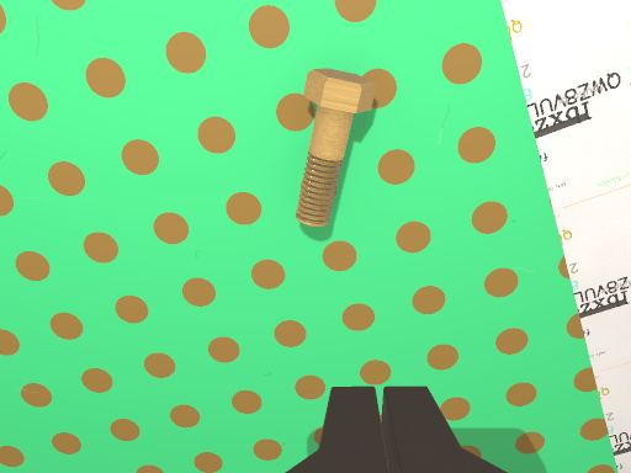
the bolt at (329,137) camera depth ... 180 mm
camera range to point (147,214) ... 208 mm
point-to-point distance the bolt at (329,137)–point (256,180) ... 35 mm
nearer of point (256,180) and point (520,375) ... Point (256,180)
